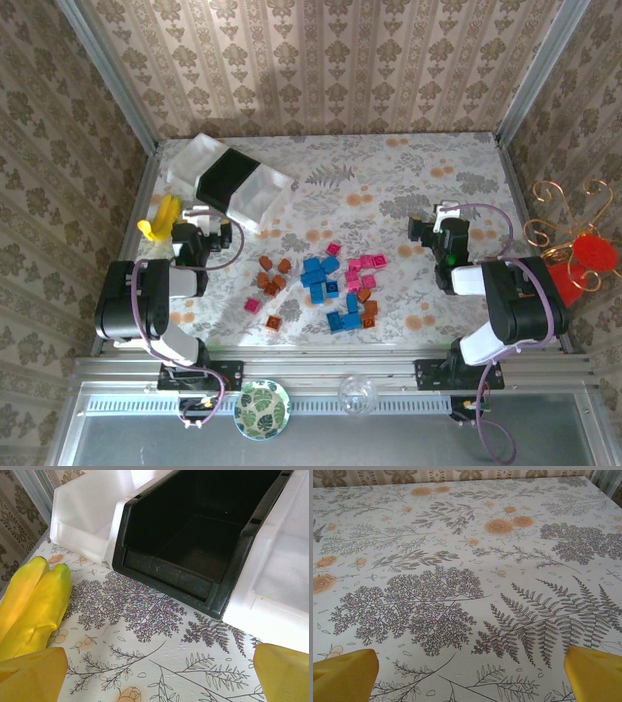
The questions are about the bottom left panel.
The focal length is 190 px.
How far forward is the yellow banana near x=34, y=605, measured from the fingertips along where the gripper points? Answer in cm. 7.7 centimeters.
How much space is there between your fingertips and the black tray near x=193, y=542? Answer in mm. 191 millimeters.
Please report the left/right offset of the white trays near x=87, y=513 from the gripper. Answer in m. Left: 0.105 meters.
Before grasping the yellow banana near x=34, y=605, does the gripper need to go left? Yes.
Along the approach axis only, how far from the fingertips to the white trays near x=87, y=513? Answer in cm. 22.6 centimeters.
